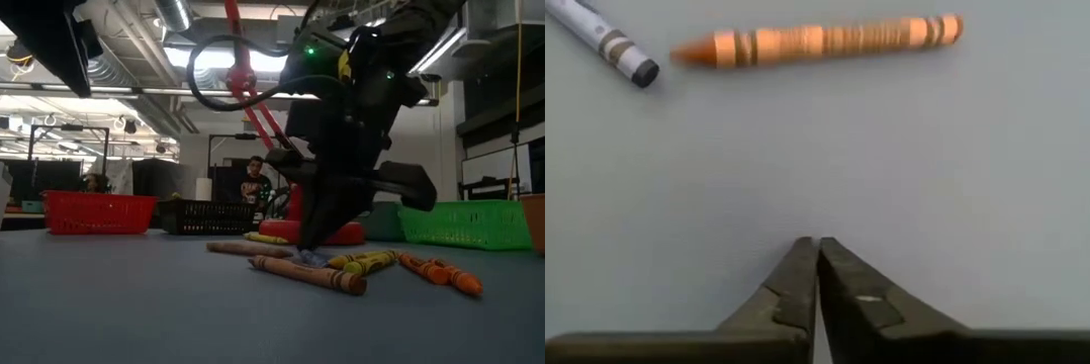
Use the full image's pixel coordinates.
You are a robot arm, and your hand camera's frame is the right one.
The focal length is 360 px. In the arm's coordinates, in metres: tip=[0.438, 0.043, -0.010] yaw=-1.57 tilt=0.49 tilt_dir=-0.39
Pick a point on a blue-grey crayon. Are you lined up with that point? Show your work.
Blue-grey crayon: at (598, 39)
Spot straight below the gripper: (810, 263)
Offset right in the picture ≈ -0.059 m
Offset up in the picture ≈ 0.058 m
Picture right, in the arm's axes = (cos(yaw), sin(yaw)) = (cos(-1.57), sin(-1.57)) = (0.001, -1.000)
Picture up, in the arm's axes = (-sin(yaw), cos(yaw)) = (1.000, 0.001)
Move = offset right * picture right + offset up * picture up = -0.059 * (0.001, -1.000) + 0.058 * (1.000, 0.001) = (0.058, 0.059) m
Goal = tip + move = (0.438, 0.043) + (0.058, 0.059) = (0.496, 0.102) m
Distance to move = sqrt(0.058^2 + 0.059^2) = 0.083 m
Lined up (within 0.02 m)? 0.083 >= 0.02, so no
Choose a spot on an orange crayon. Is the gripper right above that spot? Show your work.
Orange crayon: at (821, 42)
Spot straight below the gripper: (810, 263)
Offset right in the picture ≈ 0.001 m
Offset up in the picture ≈ 0.064 m
Picture right, in the arm's axes = (cos(yaw), sin(yaw)) = (cos(-1.57), sin(-1.57)) = (0.001, -1.000)
Picture up, in the arm's axes = (-sin(yaw), cos(yaw)) = (1.000, 0.001)
Move = offset right * picture right + offset up * picture up = 0.001 * (0.001, -1.000) + 0.064 * (1.000, 0.001) = (0.064, -0.001) m
Goal = tip + move = (0.438, 0.043) + (0.064, -0.001) = (0.502, 0.042) m
Distance to move = sqrt(0.064^2 + (-0.001)^2) = 0.064 m
Lined up (within 0.02 m)? 0.064 >= 0.02, so no
